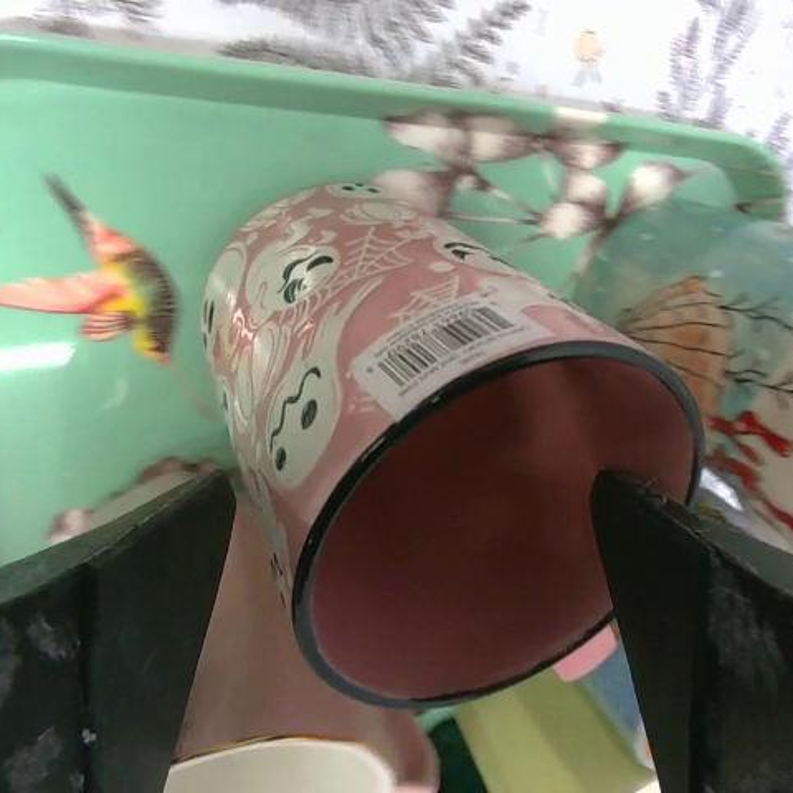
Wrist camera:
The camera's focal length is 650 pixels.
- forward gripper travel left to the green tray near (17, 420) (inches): 1.5
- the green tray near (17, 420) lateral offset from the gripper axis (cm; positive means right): -11.6
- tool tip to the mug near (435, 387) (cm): 5.6
